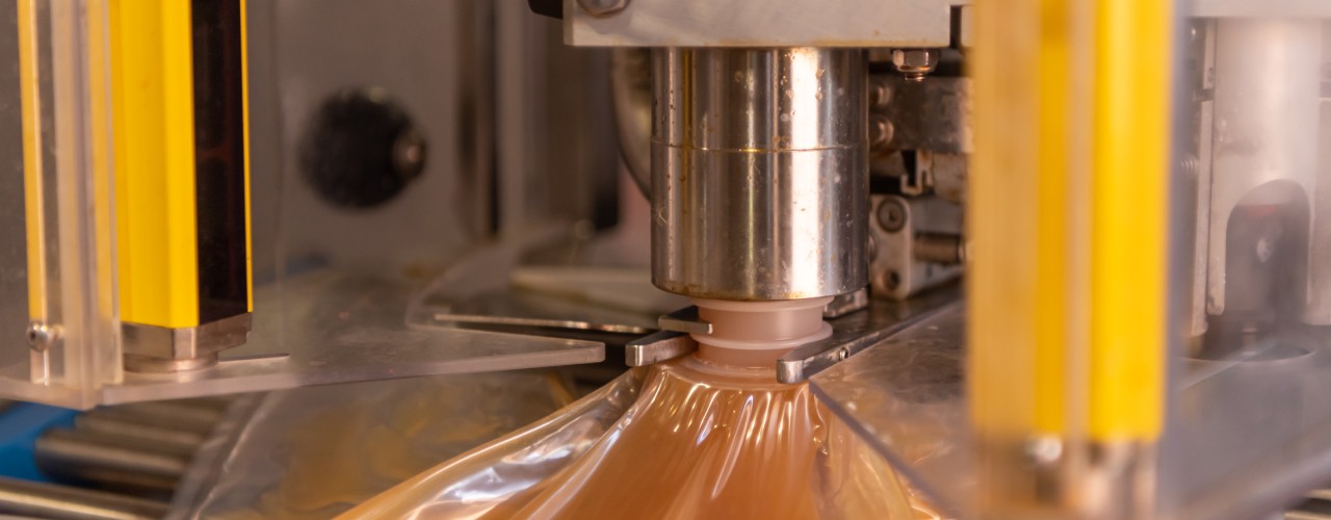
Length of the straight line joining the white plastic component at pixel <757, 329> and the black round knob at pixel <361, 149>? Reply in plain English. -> ~234 mm
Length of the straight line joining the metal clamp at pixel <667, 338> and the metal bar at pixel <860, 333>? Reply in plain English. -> ~57 mm
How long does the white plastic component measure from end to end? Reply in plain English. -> Estimated 40 mm.
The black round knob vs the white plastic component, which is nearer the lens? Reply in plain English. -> The white plastic component is nearer.
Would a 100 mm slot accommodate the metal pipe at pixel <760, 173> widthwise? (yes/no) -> Yes
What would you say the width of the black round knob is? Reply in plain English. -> 46 mm
